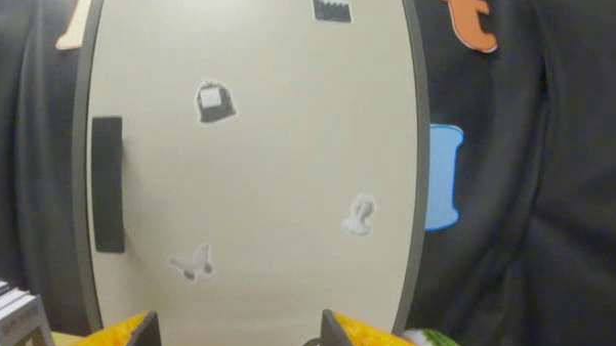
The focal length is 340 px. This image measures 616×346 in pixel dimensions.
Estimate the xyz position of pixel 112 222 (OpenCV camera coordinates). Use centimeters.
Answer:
(-16.8, 4.9, 25.2)

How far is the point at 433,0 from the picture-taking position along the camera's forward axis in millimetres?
764

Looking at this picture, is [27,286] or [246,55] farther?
[27,286]

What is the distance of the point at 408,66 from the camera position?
0.342 metres

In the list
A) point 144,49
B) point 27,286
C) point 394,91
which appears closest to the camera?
point 144,49

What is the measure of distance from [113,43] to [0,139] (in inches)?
29.73

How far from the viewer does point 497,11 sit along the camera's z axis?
78.3 cm

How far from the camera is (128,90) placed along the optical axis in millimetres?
278

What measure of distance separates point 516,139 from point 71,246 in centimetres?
125.1

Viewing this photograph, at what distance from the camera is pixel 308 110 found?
0.318 m

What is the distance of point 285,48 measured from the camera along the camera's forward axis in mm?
310

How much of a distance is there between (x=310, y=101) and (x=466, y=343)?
1.084 metres

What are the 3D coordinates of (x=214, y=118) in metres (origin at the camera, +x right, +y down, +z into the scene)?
(-0.085, -0.059, 0.298)

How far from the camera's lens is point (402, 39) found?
0.340m

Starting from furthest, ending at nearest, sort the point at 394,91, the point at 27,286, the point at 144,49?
the point at 27,286 > the point at 394,91 > the point at 144,49

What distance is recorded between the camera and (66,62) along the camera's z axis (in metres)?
0.711

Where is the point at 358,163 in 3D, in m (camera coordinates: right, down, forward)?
(0.050, -0.011, 0.332)

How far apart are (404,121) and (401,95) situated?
0.031m

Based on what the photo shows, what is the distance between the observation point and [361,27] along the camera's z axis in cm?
32.9

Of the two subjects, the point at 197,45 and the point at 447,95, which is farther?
the point at 447,95

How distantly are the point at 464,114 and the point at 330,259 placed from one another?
65.9cm

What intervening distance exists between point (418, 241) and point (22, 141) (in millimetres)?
971

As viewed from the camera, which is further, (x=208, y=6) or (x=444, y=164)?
(x=444, y=164)
